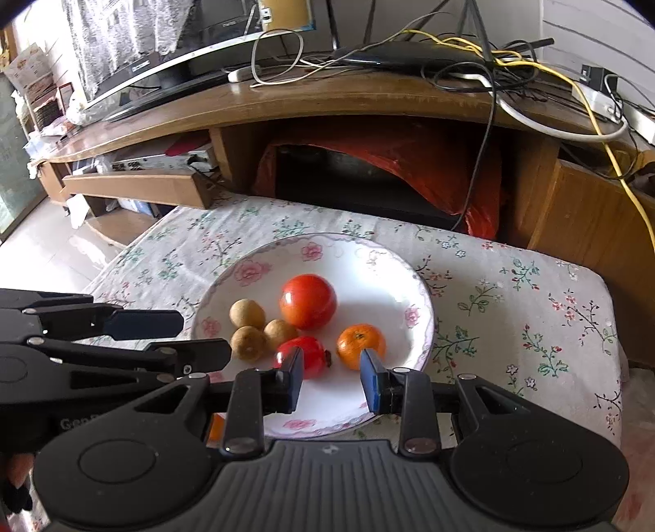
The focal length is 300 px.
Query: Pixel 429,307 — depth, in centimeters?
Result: 20.4 cm
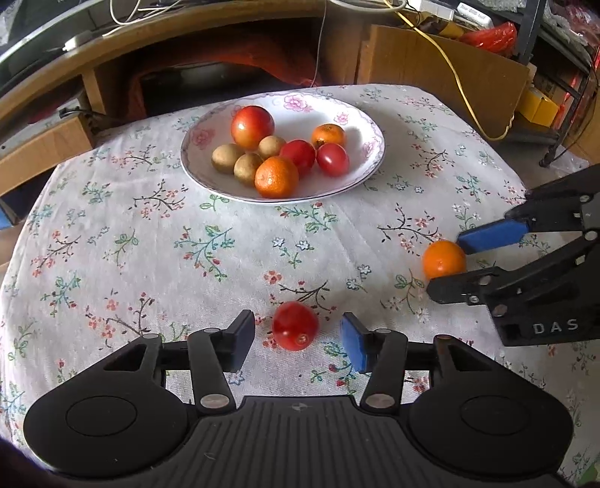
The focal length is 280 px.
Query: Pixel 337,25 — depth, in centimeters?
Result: 37.3 cm
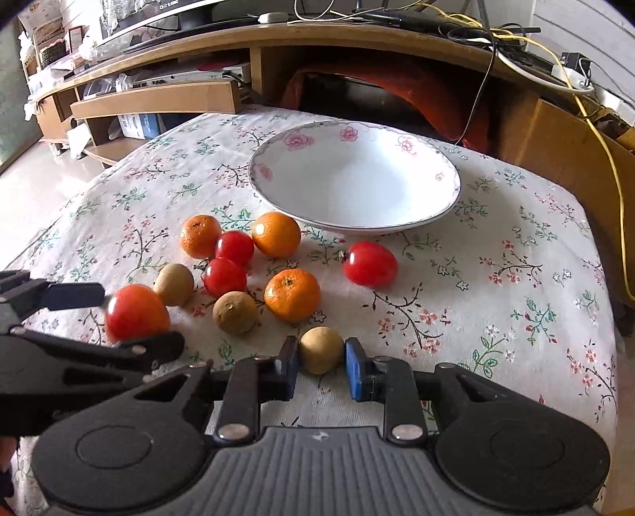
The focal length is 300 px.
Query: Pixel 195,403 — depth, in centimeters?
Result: 7.0 cm
